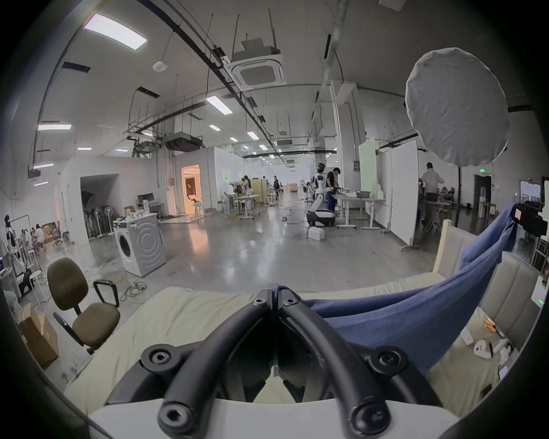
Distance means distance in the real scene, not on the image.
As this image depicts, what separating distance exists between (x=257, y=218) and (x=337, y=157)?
3.720 m

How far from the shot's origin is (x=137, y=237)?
1.719 m

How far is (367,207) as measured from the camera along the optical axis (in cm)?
432.2

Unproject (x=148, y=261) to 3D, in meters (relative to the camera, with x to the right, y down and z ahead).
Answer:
(-1.851, 0.604, 1.875)

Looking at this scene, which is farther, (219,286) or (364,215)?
(364,215)

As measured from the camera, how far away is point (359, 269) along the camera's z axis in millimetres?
1851

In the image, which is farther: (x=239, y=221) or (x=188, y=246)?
(x=239, y=221)

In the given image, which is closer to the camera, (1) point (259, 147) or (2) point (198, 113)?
(2) point (198, 113)

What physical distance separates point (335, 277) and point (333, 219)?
2218 mm

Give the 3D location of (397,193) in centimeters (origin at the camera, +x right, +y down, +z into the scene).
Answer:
(237.3, -52.6, 253.6)

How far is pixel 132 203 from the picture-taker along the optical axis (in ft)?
16.211

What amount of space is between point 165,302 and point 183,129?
7.092 metres

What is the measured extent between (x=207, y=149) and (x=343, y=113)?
5.695 metres

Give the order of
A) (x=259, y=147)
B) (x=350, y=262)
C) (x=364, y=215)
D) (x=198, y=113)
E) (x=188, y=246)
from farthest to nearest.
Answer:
1. (x=259, y=147)
2. (x=198, y=113)
3. (x=364, y=215)
4. (x=188, y=246)
5. (x=350, y=262)

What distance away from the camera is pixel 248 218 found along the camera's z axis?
535.0cm

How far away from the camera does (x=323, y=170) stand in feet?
12.332

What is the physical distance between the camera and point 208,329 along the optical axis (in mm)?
610

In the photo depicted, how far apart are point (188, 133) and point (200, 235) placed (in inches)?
187.10

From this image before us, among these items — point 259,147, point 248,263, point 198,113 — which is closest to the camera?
point 248,263

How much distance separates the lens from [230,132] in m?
6.711

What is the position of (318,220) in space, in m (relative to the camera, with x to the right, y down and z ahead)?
(1.025, -0.001, 3.768)

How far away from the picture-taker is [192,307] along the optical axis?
2.484 ft

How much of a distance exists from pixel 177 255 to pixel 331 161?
6.567 m
